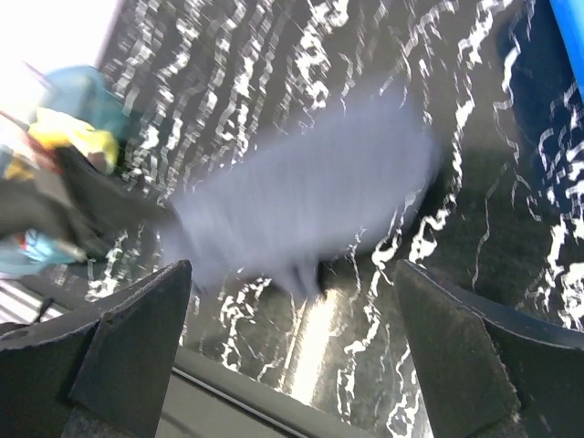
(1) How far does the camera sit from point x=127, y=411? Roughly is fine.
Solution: 9 centimeters
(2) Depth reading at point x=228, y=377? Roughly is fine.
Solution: 44 centimeters
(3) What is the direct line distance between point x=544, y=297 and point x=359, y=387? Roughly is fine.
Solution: 20 centimeters
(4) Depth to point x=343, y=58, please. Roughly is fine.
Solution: 48 centimeters
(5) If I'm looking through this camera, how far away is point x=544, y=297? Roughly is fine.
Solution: 33 centimeters
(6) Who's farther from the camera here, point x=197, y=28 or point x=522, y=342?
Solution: point x=197, y=28
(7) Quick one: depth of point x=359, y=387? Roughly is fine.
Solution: 38 centimeters
